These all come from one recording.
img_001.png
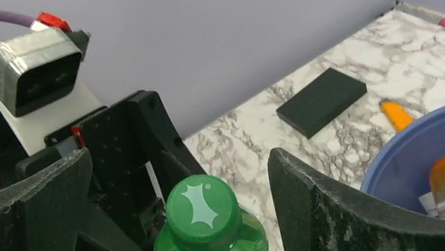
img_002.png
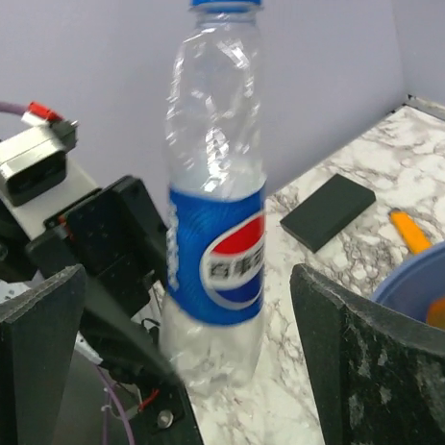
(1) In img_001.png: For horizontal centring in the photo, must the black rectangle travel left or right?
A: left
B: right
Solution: A
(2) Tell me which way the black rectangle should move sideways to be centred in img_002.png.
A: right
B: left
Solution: B
